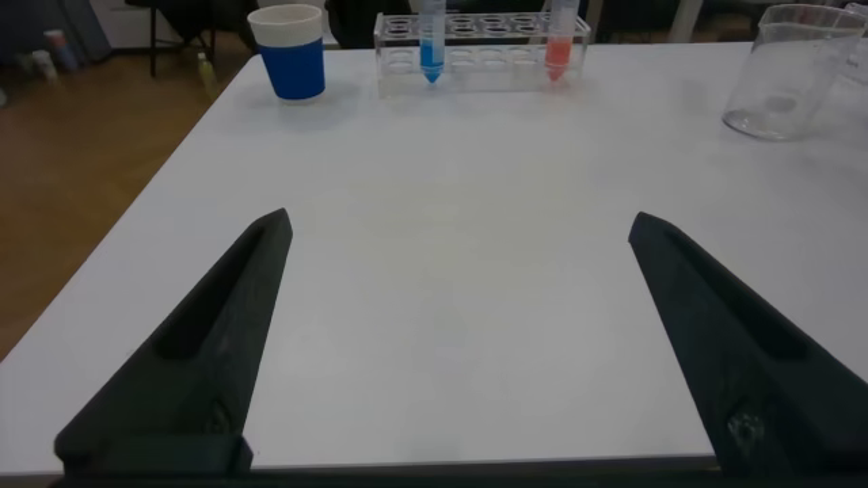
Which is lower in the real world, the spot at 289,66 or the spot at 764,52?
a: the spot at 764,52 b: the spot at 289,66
b
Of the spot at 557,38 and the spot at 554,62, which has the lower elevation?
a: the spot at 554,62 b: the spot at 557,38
a
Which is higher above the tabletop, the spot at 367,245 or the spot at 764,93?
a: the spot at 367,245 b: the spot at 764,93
b
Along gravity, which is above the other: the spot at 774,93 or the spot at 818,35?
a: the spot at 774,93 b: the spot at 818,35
b
